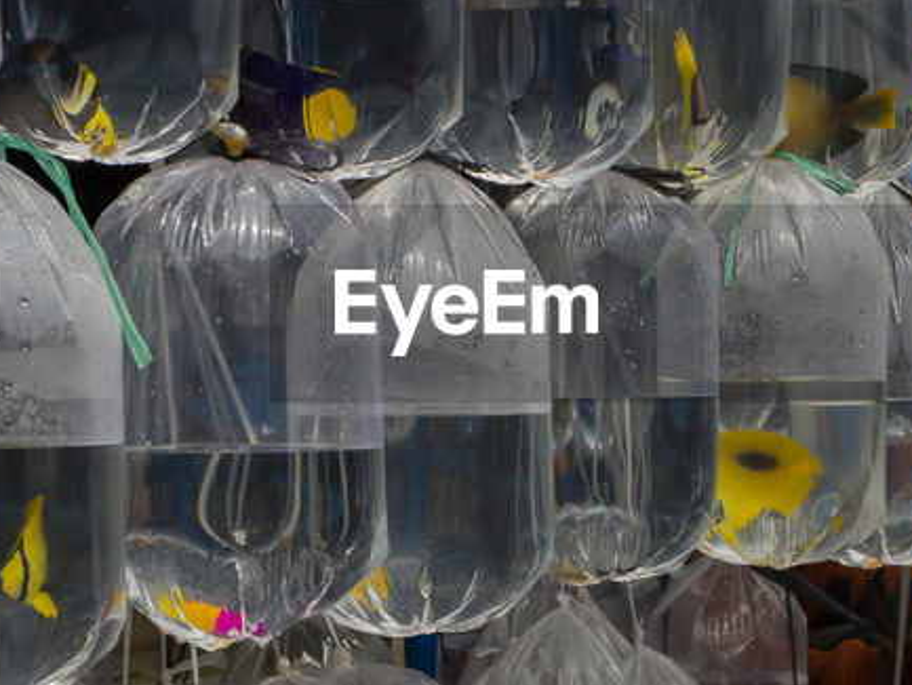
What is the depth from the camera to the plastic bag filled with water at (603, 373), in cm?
186.7
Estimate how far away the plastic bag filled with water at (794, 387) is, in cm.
197.2
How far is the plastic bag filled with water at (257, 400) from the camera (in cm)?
165.0
